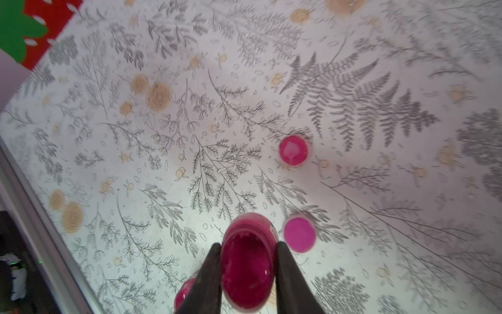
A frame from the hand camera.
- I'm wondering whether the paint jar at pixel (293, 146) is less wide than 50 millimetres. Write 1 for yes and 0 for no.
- 1
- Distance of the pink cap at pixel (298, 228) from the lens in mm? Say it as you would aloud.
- one hundred seventy-five millimetres
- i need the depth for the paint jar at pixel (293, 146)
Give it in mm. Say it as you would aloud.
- one hundred eighty-six millimetres
